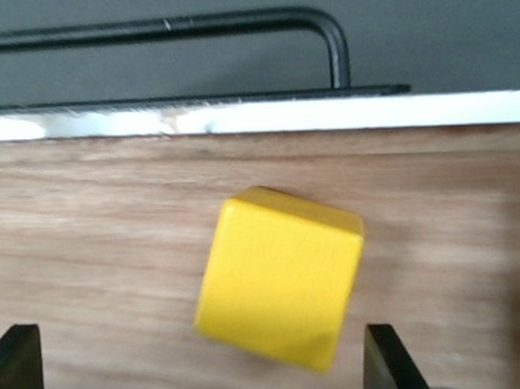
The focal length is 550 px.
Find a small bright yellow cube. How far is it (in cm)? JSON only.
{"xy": [286, 250], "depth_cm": 20.0}
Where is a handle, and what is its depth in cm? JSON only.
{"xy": [263, 20], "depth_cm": 20.9}
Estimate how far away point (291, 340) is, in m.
0.200
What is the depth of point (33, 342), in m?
0.146
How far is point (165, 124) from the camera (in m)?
0.183
